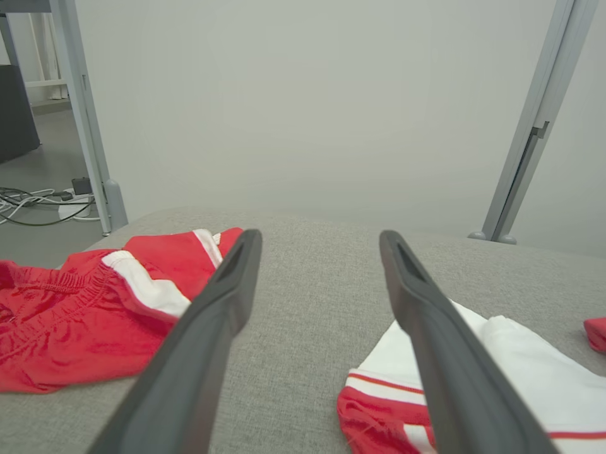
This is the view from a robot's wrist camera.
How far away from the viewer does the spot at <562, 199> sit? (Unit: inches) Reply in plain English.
From the look of it, the spot at <562, 199> is 24.3 inches from the camera.
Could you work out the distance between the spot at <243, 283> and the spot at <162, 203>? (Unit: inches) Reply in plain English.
The vector from the spot at <243, 283> to the spot at <162, 203> has a length of 34.3 inches.
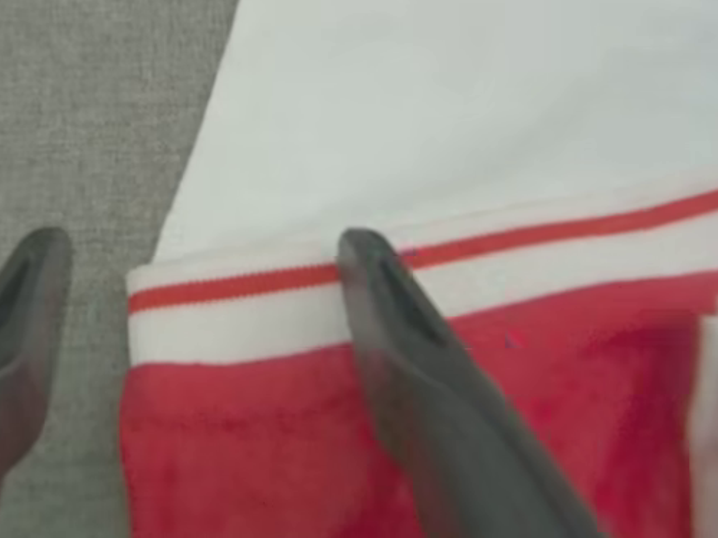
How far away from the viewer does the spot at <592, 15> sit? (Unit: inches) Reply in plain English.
From the look of it, the spot at <592, 15> is 5.9 inches from the camera.
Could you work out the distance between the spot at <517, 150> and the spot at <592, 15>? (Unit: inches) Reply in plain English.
The vector from the spot at <517, 150> to the spot at <592, 15> has a length of 1.5 inches.
